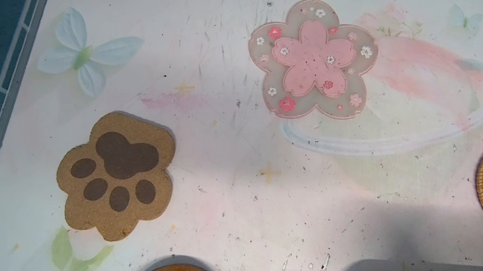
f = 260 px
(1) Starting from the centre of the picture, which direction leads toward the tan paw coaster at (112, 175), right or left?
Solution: Left.
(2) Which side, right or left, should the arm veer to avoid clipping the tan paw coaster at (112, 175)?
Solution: Right.
